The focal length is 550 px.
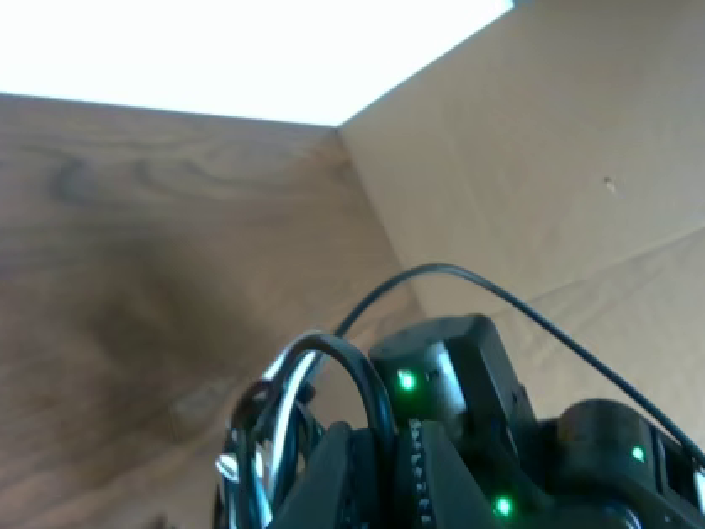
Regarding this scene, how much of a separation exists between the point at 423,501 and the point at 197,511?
453 millimetres

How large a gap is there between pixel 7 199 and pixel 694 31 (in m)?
0.81

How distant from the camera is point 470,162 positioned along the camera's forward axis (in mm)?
868

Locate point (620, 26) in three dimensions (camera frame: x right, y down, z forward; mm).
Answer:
(374, -332, 733)

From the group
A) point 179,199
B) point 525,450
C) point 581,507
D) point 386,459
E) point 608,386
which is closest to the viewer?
point 386,459

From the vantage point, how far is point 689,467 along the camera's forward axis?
0.28m

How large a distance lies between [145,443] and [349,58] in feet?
1.72

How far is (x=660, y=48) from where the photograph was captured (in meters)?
0.71

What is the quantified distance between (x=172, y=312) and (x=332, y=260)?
29.9cm

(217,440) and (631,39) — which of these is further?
(631,39)

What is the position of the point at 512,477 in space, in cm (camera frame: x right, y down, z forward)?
(7.9, 10.5, 26.6)

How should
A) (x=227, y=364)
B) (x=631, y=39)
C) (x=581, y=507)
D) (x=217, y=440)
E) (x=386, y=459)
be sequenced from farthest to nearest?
(x=631, y=39)
(x=227, y=364)
(x=217, y=440)
(x=581, y=507)
(x=386, y=459)

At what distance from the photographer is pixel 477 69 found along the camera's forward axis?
0.84 metres

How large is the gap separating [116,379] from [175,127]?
313 mm

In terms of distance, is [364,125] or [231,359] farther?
[364,125]

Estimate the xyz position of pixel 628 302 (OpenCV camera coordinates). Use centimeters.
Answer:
(41.5, 5.7, 79.4)

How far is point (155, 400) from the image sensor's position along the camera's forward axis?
477 millimetres

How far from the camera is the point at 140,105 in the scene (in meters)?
0.61

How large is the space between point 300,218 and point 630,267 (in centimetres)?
48.9

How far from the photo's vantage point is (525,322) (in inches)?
34.33

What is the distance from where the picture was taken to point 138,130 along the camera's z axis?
591mm

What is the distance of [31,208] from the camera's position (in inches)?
18.07

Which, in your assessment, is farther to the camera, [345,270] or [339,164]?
[339,164]
